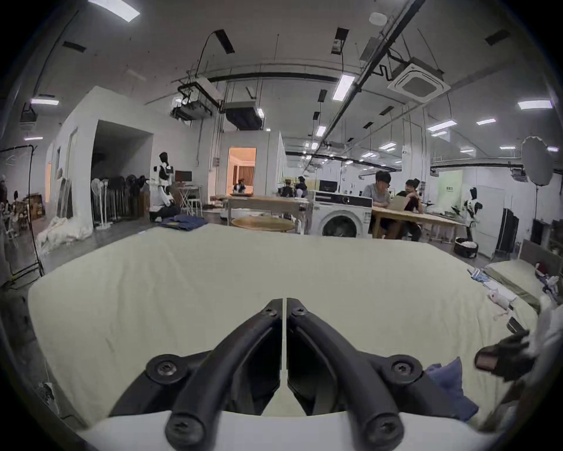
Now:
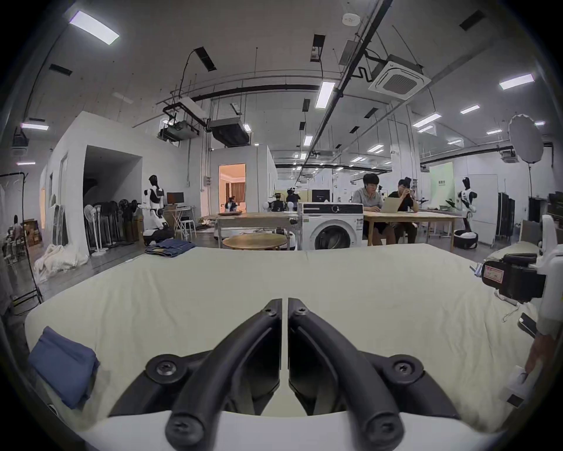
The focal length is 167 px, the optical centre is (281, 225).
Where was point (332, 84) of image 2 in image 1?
[352, 78]
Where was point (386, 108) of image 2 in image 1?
[402, 108]
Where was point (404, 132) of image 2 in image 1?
[417, 134]
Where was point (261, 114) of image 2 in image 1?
[276, 100]
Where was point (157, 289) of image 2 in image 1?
[176, 260]
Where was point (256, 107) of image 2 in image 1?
[272, 92]
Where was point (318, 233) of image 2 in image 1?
[327, 222]
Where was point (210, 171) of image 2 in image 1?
[220, 153]
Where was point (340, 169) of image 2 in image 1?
[350, 163]
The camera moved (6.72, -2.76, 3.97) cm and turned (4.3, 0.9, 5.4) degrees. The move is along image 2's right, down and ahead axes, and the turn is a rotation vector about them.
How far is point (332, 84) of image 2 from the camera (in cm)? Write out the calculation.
In image 1: (352, 78)
Lens distortion: too large to triangulate
Depth ≈ 258.9 cm
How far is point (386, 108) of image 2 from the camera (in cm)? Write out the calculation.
In image 1: (402, 108)
Lens distortion: too large to triangulate
Depth ≈ 514.0 cm
